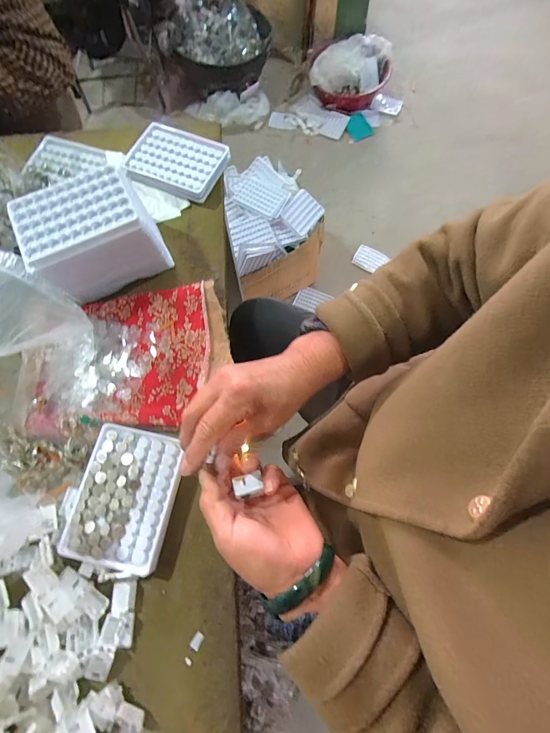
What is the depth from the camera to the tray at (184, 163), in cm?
47.7
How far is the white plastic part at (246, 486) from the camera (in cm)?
29.4
